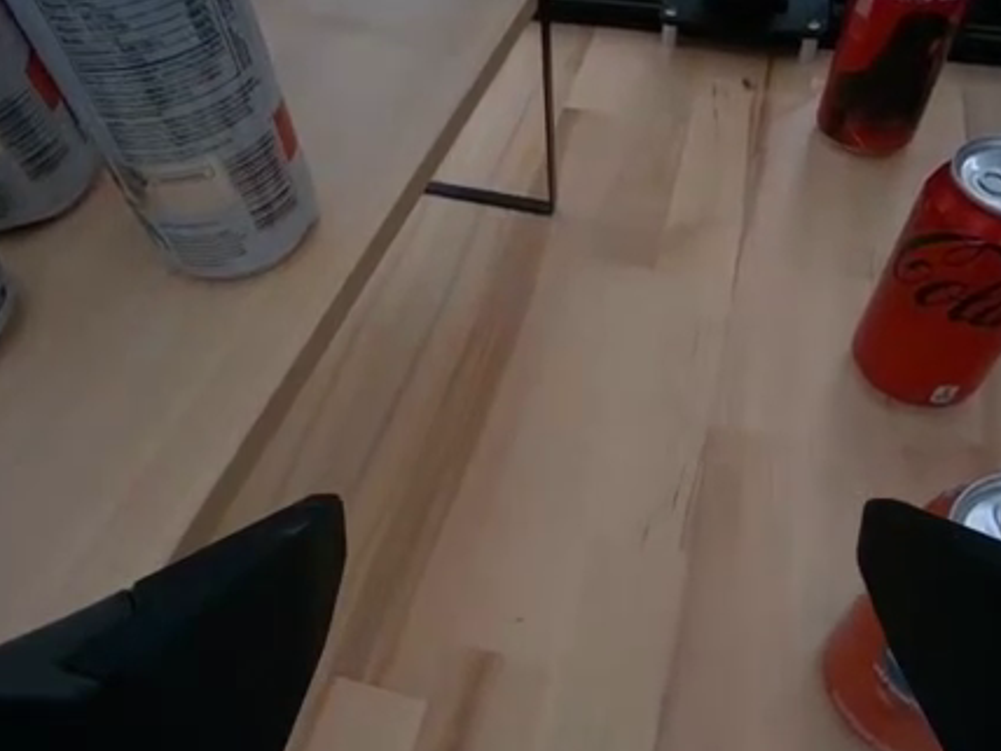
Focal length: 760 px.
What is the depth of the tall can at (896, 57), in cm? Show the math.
Real size ≈ 6.4 cm
Edge pixels: (841, 35), (939, 74)
Apparent size = √((939 − 841)² + (74 − 35)²) = 105 px
Depth = focal length × real size ÷ apparent size = 760 × 6.4 ÷ 105 = 46.3 cm
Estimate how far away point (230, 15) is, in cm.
19.6
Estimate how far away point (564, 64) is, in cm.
58.8
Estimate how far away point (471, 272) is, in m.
0.457
